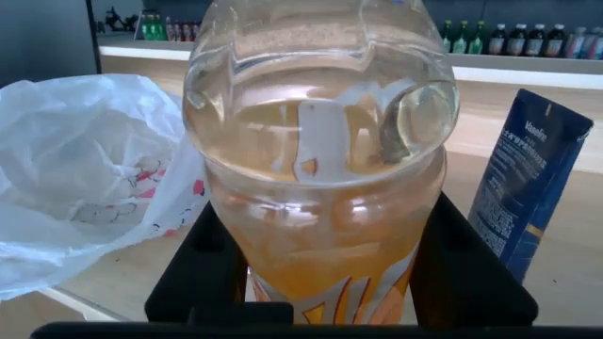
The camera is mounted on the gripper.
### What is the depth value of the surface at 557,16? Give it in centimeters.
~149.8 cm

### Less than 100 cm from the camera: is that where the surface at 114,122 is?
yes

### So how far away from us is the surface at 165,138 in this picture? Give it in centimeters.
~49.6 cm

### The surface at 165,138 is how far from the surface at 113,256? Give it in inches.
~8.2 in

